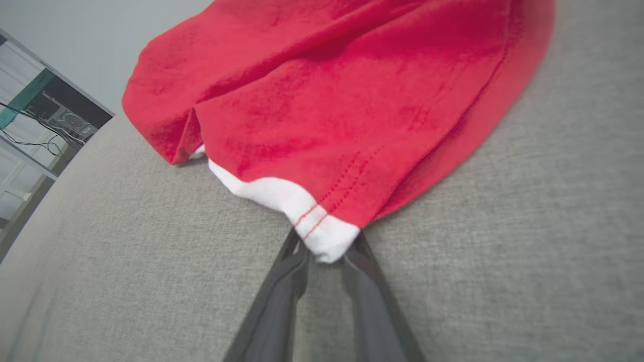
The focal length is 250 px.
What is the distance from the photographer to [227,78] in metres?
0.184

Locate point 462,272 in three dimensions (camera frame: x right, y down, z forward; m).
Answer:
(0.042, 0.021, 0.074)

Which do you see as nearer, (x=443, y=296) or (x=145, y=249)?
(x=443, y=296)

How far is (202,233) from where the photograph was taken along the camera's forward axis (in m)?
0.136

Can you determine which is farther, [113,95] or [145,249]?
[113,95]

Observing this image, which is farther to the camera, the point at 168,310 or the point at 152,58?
the point at 152,58

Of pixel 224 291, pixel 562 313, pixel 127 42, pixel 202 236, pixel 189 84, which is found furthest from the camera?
pixel 127 42

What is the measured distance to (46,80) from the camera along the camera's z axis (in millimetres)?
929

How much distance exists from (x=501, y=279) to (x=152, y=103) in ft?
0.875

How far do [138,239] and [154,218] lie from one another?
19 millimetres

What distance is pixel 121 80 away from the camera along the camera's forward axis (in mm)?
702

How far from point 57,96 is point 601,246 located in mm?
1569

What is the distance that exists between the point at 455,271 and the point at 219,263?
0.334 feet

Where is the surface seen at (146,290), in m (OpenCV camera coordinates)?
(-0.100, 0.051, 0.139)

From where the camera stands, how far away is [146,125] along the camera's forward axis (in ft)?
0.655

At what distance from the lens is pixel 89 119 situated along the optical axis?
1.087 m

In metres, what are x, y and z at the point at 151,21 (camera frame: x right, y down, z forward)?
(-0.408, -0.431, 0.572)

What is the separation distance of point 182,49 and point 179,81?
0.127ft

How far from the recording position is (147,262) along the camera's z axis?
150mm

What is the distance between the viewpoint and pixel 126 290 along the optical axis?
149 mm

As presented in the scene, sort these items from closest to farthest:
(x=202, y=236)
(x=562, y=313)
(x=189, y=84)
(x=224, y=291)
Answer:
(x=562, y=313)
(x=224, y=291)
(x=202, y=236)
(x=189, y=84)

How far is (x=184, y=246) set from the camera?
0.459 ft

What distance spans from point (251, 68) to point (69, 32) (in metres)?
0.807
